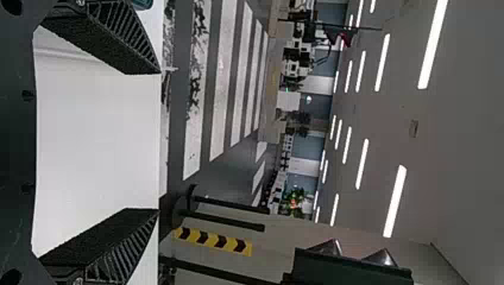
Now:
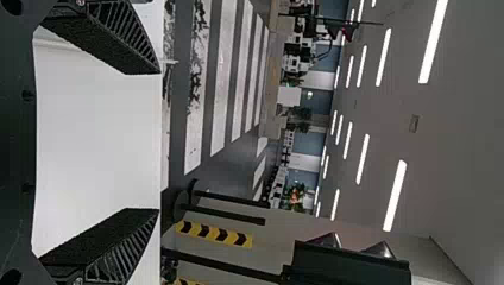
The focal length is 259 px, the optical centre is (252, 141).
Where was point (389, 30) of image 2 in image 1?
[388, 35]
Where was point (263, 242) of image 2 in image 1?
[262, 249]
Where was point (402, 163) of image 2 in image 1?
[402, 168]
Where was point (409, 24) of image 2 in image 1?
[408, 29]
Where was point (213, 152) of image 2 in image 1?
[212, 157]
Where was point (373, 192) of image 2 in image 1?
[373, 198]
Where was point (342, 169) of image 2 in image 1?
[342, 173]
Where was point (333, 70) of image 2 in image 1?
[332, 75]
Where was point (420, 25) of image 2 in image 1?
[418, 31]
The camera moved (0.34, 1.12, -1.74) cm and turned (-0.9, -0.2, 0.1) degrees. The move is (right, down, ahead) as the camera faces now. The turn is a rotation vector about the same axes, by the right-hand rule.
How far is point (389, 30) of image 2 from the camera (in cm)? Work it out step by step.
Same point in image 1: (388, 35)
Lens distortion: small
With the camera's turn undone = (388, 35) rotated by (0.9, 0.2, -0.1) degrees = (390, 30)
Parallax in x = 390 - 389 = 1 px, too small to triangulate
Estimated depth ~ 566.9 cm
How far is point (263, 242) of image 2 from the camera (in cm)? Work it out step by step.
Same point in image 1: (262, 249)
Lens distortion: small
With the camera's turn undone = (262, 249) rotated by (0.9, 0.2, -0.1) degrees = (263, 244)
Parallax in y = 244 - 242 = 2 px, too small to triangulate
Estimated depth ~ 250.0 cm
